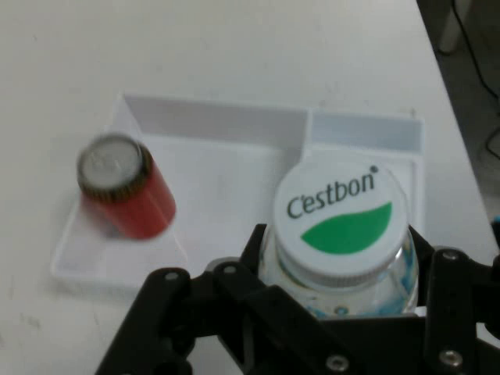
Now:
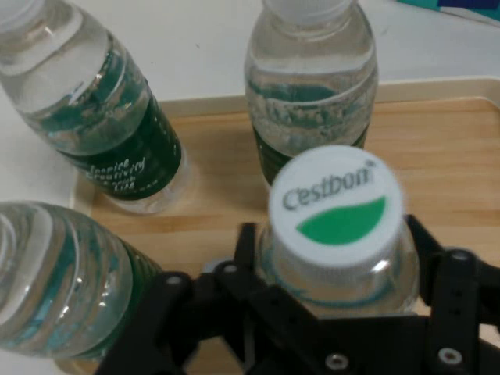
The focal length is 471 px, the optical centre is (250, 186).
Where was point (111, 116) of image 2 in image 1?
out of view
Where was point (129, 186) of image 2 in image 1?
out of view
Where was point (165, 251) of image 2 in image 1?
out of view
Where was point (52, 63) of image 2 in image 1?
out of view
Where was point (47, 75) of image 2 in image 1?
out of view
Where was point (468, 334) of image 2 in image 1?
on the gripper
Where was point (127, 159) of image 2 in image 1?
out of view
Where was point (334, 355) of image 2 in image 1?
on the gripper
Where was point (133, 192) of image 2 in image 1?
out of view
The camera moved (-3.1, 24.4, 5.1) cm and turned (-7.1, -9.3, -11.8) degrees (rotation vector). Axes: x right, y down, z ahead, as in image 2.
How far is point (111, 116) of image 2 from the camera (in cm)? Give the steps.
Same point in image 1: out of view, so can't triangulate
Depth by eye ≈ 22.9 cm
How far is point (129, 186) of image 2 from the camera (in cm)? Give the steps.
Same point in image 1: out of view, so can't triangulate
Depth by eye ≈ 28.4 cm
